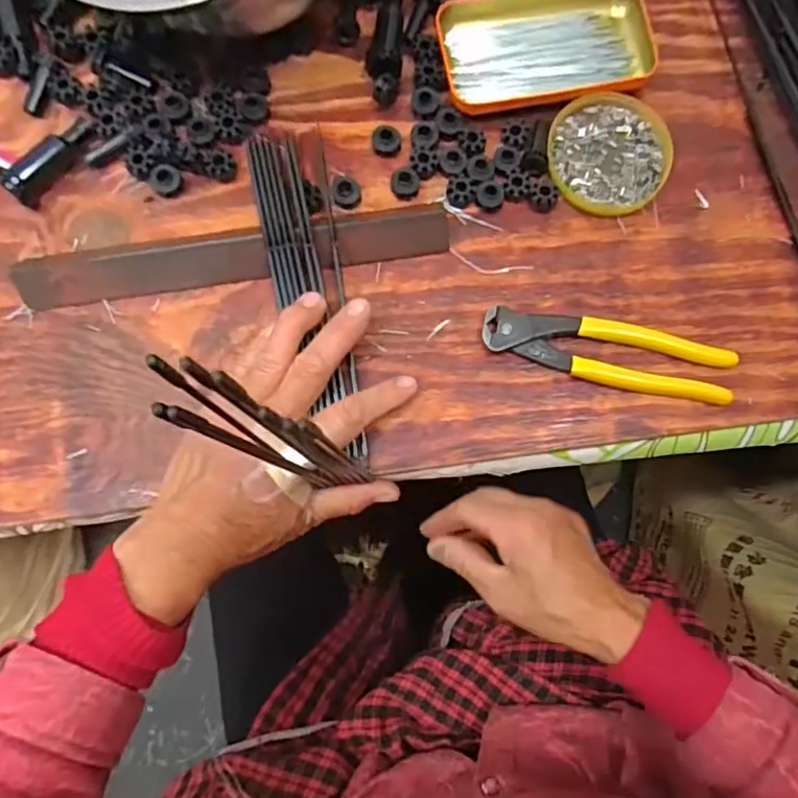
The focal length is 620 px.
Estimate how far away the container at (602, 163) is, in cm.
42.3
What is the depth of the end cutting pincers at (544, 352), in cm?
40.2
